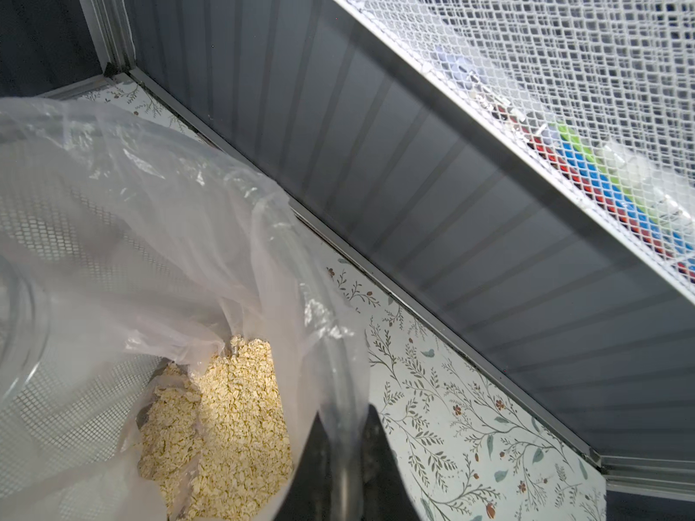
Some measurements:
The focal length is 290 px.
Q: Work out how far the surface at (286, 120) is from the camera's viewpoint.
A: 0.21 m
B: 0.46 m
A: B
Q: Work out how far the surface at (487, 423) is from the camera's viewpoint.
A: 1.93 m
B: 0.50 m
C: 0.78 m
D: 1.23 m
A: B
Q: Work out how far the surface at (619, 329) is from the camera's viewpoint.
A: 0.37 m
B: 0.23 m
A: A
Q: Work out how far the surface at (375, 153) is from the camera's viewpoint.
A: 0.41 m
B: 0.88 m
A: A
